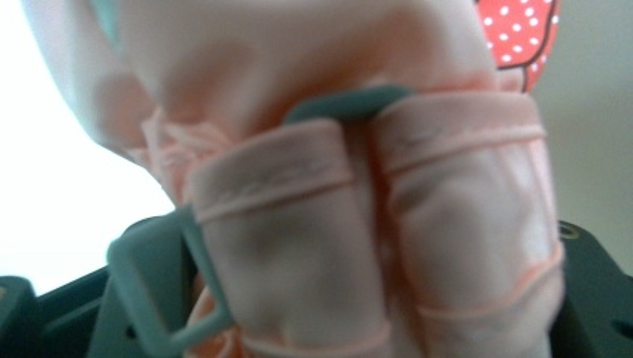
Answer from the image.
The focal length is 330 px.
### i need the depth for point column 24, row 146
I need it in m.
Roughly 0.145 metres

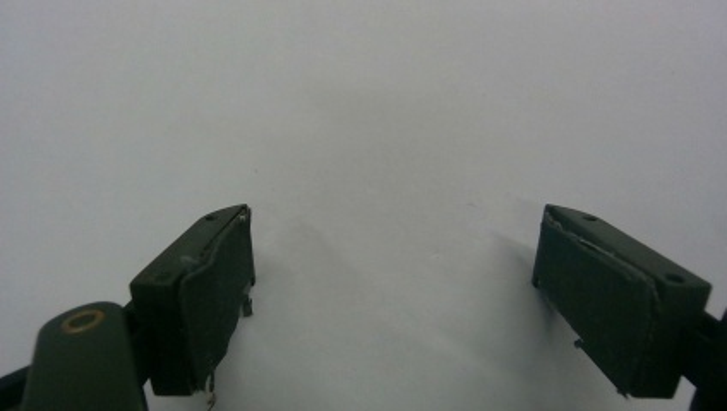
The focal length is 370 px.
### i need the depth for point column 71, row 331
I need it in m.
Roughly 0.054 metres

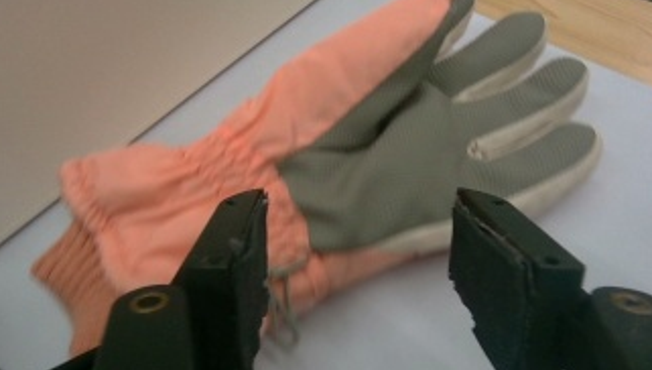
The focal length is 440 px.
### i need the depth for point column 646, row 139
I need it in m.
Roughly 0.202 metres

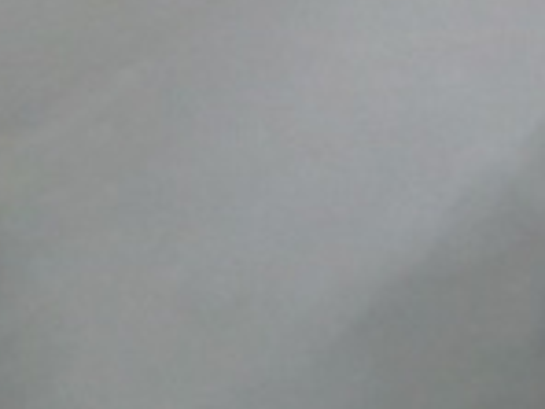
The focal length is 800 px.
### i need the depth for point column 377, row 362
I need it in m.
Roughly 0.099 metres

